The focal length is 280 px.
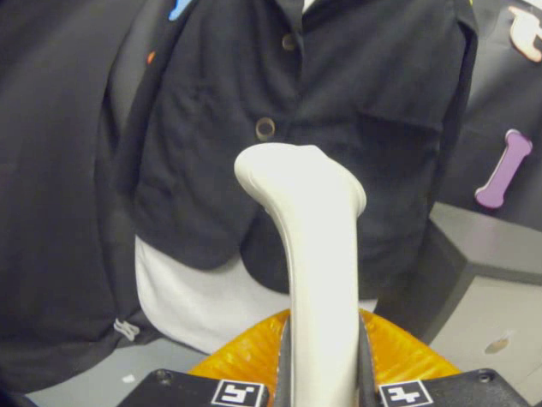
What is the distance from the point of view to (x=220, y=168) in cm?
30.0

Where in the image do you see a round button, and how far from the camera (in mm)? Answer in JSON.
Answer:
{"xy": [265, 128], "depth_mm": 286}

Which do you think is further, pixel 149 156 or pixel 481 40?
pixel 481 40

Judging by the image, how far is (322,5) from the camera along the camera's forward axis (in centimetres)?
24.2

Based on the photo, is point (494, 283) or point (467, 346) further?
point (467, 346)

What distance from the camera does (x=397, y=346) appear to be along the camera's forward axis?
0.089 m

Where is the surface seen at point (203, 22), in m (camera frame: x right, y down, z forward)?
(-0.108, -0.270, 0.281)

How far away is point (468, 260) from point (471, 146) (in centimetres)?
66.4

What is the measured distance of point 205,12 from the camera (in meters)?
0.278

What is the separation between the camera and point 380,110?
0.257 meters

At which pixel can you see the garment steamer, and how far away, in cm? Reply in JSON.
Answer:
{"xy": [315, 301], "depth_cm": 11.1}

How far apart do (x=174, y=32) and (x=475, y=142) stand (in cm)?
82.9

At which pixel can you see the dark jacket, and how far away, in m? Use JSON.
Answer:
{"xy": [304, 94], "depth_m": 0.272}

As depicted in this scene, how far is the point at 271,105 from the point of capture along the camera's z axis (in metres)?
0.282

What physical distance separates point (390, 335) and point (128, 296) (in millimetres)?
1247

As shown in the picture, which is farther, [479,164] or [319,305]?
[479,164]

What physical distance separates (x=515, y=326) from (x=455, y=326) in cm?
8.8

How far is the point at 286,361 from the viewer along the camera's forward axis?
0.294 feet

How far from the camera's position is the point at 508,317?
18.5cm

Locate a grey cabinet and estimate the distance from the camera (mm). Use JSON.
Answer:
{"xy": [536, 301], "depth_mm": 169}

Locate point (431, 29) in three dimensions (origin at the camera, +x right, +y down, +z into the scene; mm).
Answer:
(181, -251, 228)

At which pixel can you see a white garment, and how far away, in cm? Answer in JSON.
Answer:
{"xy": [201, 301], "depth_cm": 31.6}
